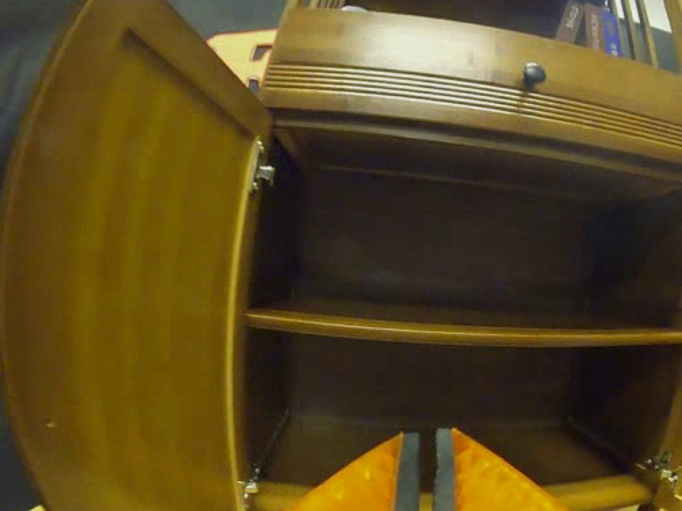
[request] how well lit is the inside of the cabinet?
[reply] it's pretty dark and shadowy in there compared to the wood outside.
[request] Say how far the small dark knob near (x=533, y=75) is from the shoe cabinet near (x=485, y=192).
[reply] 15.8 in
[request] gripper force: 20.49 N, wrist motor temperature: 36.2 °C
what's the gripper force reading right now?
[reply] the gripper force is 20.49 N.
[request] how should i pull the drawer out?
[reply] grip the round knob and pull gently
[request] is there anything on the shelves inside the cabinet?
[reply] no, they look empty.
